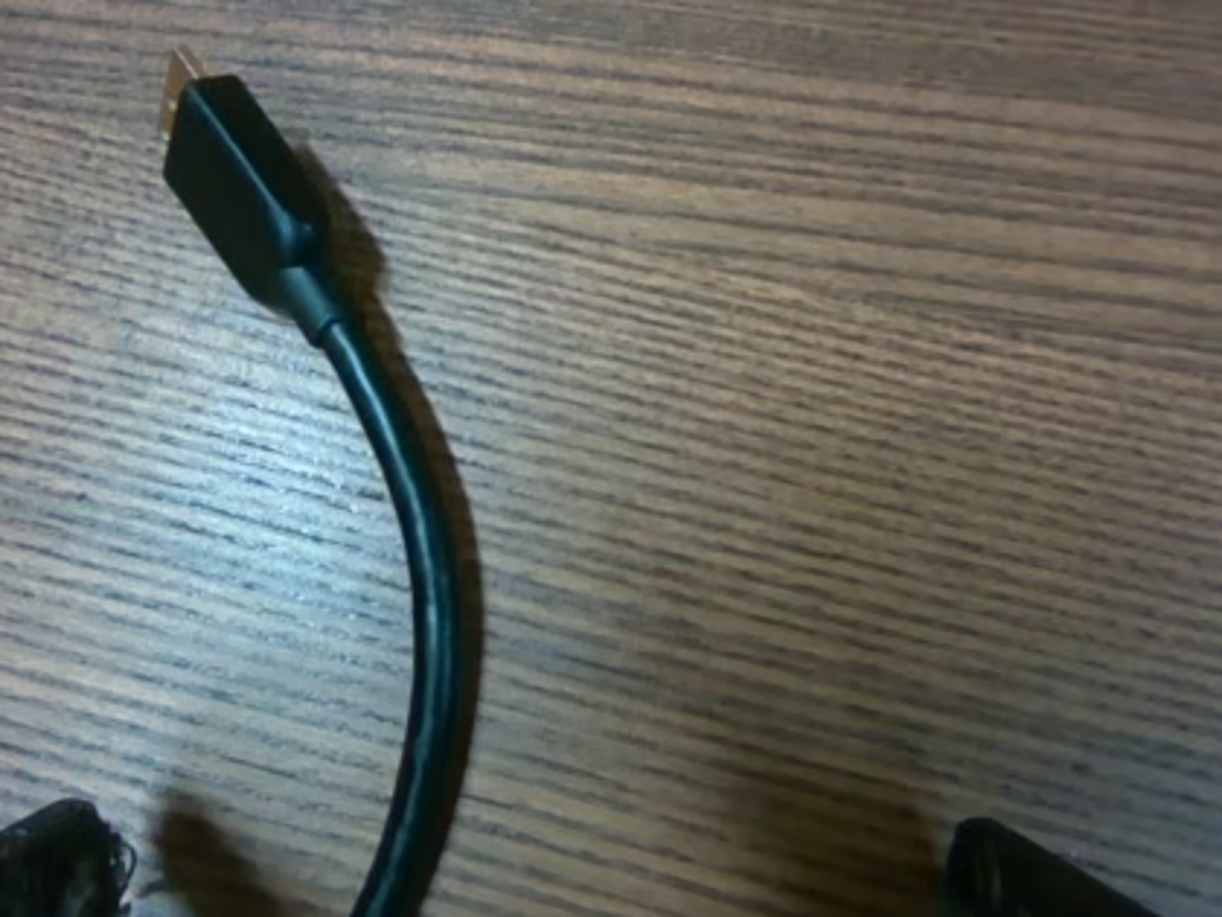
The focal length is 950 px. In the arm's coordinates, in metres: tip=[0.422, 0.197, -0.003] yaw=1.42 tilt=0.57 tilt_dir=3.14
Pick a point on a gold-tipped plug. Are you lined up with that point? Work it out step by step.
Gold-tipped plug: at (181, 56)
Where the gripper would land: (536, 839)
Offset right in the picture ≈ -0.045 m
Offset up in the picture ≈ 0.093 m
Picture right, in the arm's axes = (cos(yaw), sin(yaw)) = (cos(1.42), sin(1.42)) = (0.150, 0.989)
Picture up, in the arm's axes = (-sin(yaw), cos(yaw)) = (-0.989, 0.150)
Move = offset right · picture right + offset up · picture up = -0.045 · (0.150, 0.989) + 0.093 · (-0.989, 0.150) = (-0.099, -0.031) m
Goal = tip + move = (0.422, 0.197) + (-0.099, -0.031) = (0.323, 0.166) m
Distance to move = √((-0.099)² + (-0.031)²) = 0.104 m
Lined up (within 0.02 m)? 0.104 ≥ 0.02, so no
